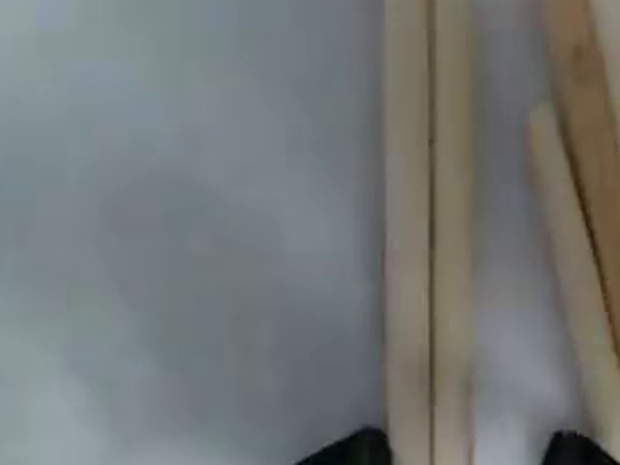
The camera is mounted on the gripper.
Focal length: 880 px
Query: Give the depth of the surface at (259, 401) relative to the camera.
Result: It's roughly 0.140 m from the lens.
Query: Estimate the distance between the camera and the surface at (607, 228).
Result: Roughly 0.130 m from the viewpoint.
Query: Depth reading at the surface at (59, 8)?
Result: 0.133 m from the camera.
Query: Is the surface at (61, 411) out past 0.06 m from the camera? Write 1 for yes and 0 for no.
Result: 1
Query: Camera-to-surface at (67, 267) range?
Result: It's about 0.137 m away.
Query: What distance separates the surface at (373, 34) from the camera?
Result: Maybe 0.133 m.
